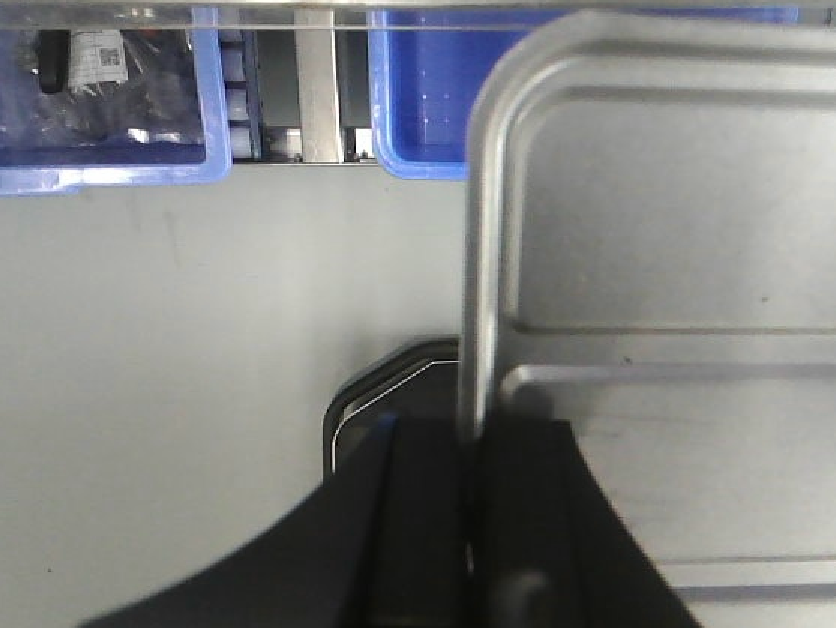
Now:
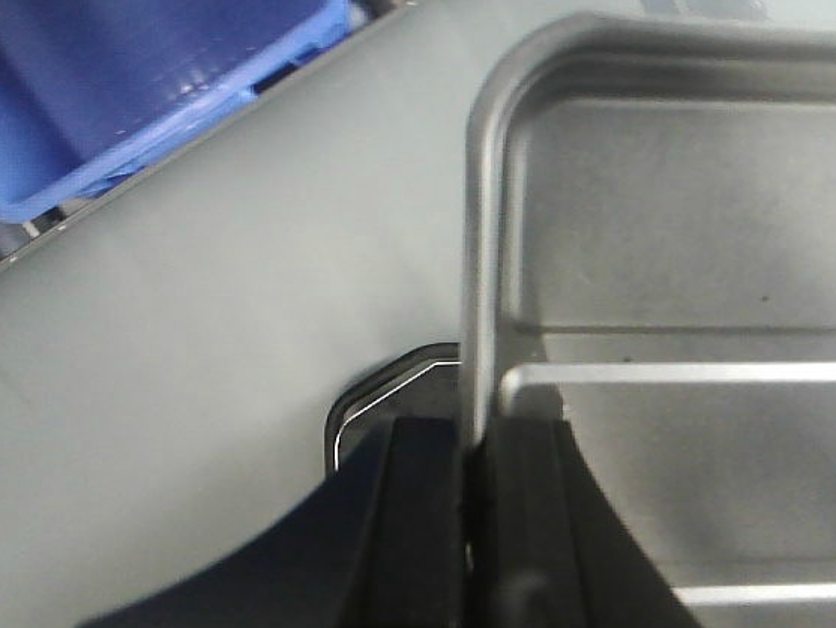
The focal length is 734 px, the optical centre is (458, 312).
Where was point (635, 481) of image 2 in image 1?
[635, 484]
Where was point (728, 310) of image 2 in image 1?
[729, 312]
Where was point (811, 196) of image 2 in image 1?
[812, 197]
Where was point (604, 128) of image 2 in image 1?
[605, 129]
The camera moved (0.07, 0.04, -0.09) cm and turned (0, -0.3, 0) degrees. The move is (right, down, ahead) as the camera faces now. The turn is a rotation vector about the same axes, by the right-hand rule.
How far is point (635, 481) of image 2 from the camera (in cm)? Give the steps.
Match in image 1: (635, 484)
Lens distortion: small
Without the rotation = (635, 484) rotated by (0, 0.3, 0) degrees = (639, 484)
Parallax in x = 639 − 635 = 4 px, too small to triangulate
Depth by eye ≈ 14.0 cm
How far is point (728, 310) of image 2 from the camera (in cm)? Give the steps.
Match in image 1: (729, 312)
Lens distortion: small
Without the rotation = (729, 312) rotated by (0, 0.3, 0) degrees = (733, 312)
Parallax in x = 733 − 728 = 5 px, too small to triangulate
Depth by eye ≈ 12.9 cm
